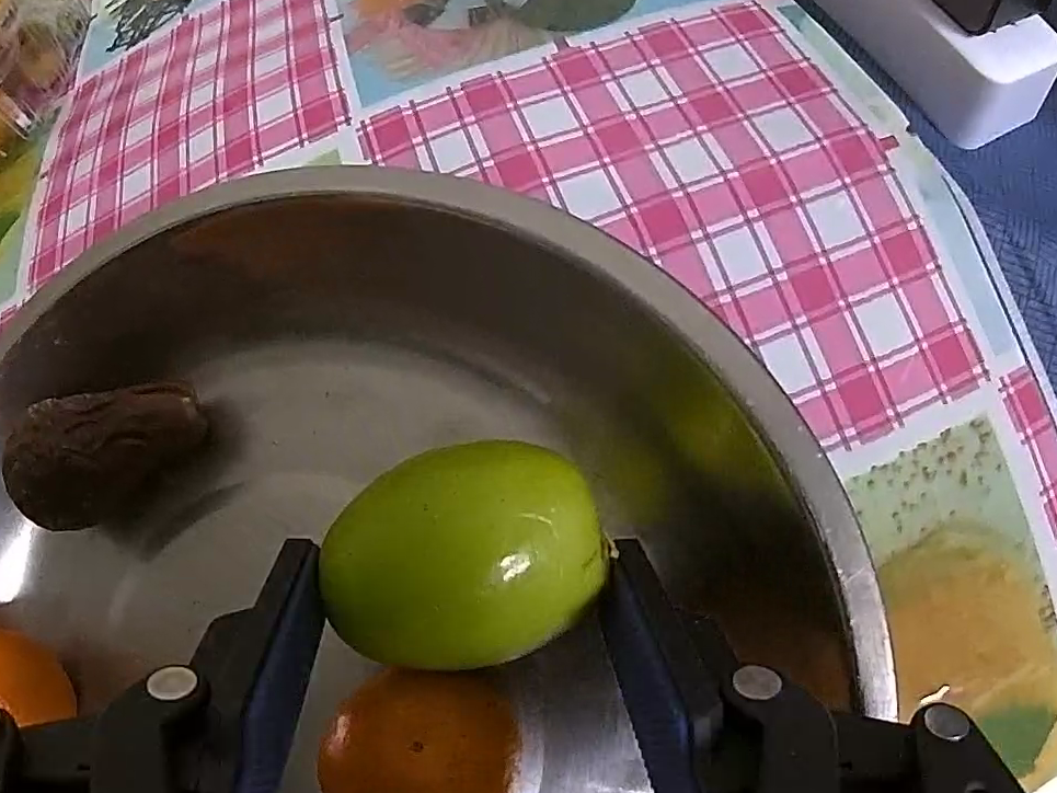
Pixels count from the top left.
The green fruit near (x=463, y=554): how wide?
1.9 inches
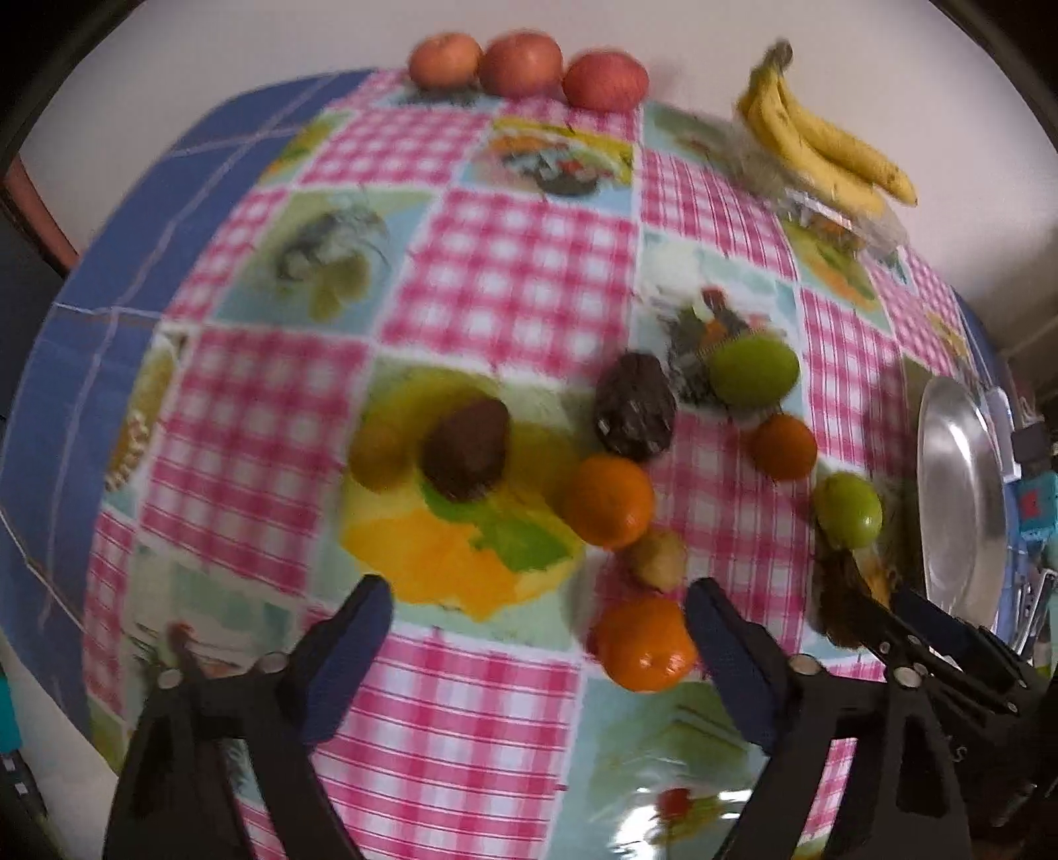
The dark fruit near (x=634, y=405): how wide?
1.4 inches
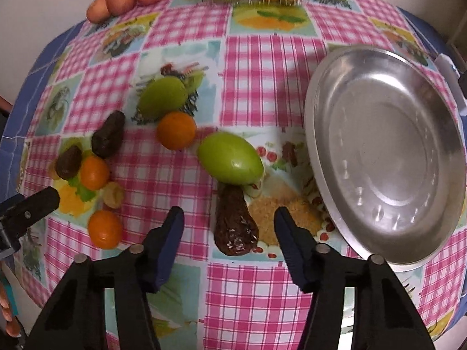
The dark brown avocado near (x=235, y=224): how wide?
1.2 inches
